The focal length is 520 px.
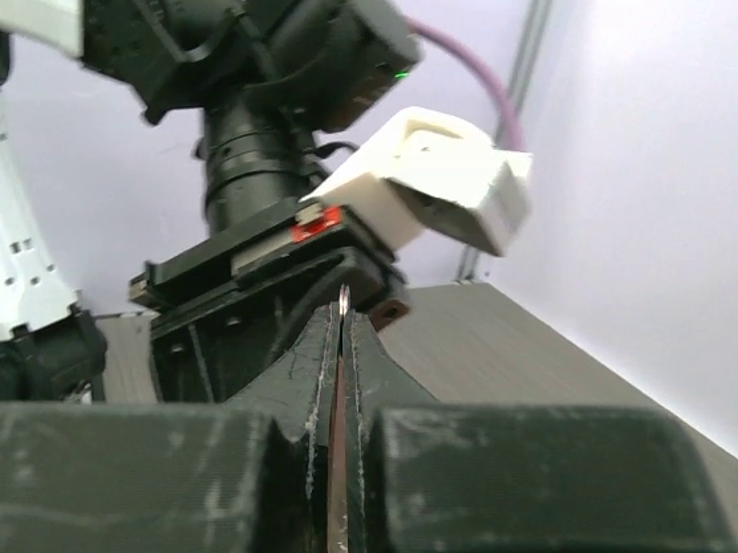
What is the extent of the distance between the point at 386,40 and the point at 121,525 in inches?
8.30

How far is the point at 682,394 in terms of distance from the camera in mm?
741

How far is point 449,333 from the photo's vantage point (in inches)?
32.56

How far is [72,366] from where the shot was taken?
0.425m

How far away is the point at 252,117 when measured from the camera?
0.243m

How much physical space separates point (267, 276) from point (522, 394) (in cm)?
59.3

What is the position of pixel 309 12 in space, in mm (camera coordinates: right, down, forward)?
(-25, -111, 212)

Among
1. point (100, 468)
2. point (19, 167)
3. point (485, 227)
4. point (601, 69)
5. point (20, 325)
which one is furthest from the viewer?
point (601, 69)

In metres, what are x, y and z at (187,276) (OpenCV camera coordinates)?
(-0.073, 0.000, 0.206)

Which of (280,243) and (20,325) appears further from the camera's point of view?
(20,325)

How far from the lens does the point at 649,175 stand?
0.759 meters

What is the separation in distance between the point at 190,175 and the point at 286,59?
54.2cm

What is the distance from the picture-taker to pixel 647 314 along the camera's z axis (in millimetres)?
777

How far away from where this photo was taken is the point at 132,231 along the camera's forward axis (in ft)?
2.345

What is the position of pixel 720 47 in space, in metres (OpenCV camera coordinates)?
(0.451, -0.295, 0.670)

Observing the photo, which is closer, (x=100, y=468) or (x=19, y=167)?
(x=100, y=468)

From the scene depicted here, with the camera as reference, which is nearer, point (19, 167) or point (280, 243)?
point (280, 243)

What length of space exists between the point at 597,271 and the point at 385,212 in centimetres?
73.5

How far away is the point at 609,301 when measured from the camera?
82.5cm

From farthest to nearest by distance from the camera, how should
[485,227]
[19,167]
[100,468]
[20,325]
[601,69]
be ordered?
[601,69], [19,167], [20,325], [485,227], [100,468]

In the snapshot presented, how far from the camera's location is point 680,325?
2.422ft

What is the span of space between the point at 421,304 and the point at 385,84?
694 millimetres

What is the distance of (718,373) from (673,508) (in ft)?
2.655
